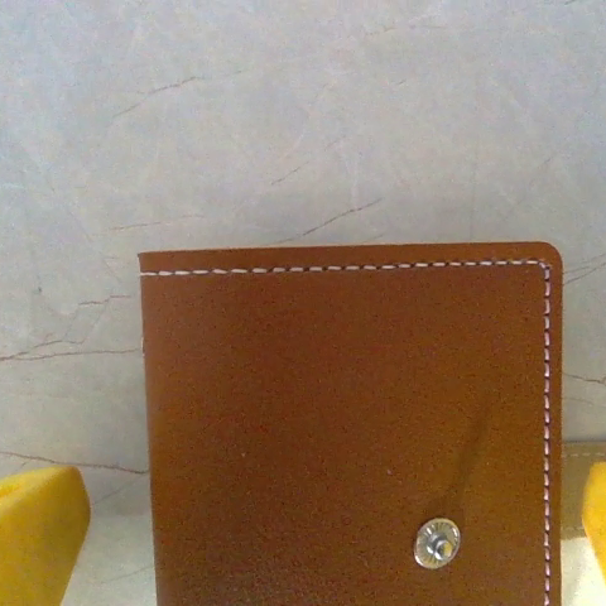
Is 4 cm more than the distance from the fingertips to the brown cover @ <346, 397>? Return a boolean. True
